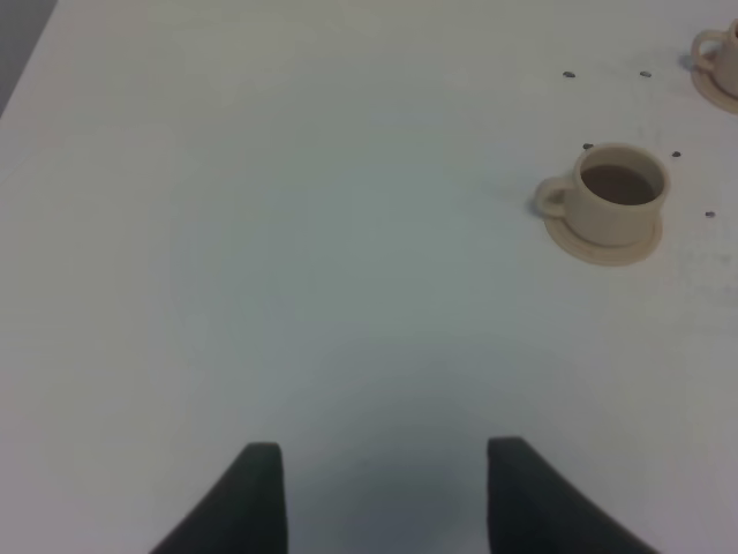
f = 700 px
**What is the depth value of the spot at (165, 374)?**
34.9 centimetres

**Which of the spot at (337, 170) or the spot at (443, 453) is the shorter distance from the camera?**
the spot at (443, 453)

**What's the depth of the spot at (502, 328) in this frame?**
36.5 centimetres

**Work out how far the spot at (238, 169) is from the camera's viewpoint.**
43.0 centimetres

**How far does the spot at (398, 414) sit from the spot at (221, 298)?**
11.5 centimetres

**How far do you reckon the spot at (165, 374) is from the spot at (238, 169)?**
14.2 centimetres

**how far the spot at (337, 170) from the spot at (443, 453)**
18.9 centimetres

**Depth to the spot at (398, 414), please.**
33.6 centimetres

